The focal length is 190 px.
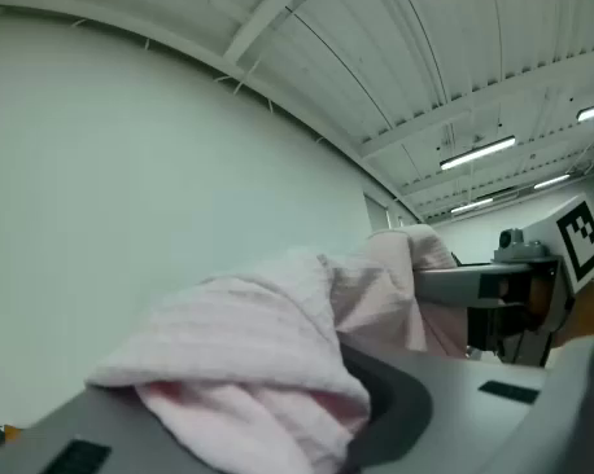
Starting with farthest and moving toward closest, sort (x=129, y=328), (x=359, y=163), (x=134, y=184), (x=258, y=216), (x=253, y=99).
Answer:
1. (x=359, y=163)
2. (x=253, y=99)
3. (x=258, y=216)
4. (x=134, y=184)
5. (x=129, y=328)

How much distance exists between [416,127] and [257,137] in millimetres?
1776

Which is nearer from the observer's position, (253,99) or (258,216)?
(258,216)

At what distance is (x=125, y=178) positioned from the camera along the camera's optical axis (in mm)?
688

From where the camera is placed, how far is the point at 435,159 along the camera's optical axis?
269.4 centimetres

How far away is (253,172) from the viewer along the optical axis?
1.255 meters

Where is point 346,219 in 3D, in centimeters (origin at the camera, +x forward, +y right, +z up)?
(201.2, 52.5, 18.3)

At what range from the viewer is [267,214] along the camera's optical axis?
1260mm

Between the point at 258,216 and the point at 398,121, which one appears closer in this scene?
the point at 258,216

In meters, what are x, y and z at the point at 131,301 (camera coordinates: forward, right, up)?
(0.623, -0.655, -0.260)

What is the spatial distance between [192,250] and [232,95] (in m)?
1.239

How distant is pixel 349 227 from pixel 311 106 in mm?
1284

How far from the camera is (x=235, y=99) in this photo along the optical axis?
128.6cm

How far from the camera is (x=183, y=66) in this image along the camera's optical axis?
0.991m

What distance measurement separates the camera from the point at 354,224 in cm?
212.0

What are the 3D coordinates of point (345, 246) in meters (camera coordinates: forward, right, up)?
(1.860, 0.470, -0.095)

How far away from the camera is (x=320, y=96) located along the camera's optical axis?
161.0cm

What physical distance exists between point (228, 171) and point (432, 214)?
5181 mm

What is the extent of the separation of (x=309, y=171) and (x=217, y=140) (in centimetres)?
88.4

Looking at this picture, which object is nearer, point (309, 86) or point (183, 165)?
point (183, 165)

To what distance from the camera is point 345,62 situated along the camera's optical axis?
4.147ft

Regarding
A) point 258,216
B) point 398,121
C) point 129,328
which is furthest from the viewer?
point 398,121

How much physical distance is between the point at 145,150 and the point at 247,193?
611 mm
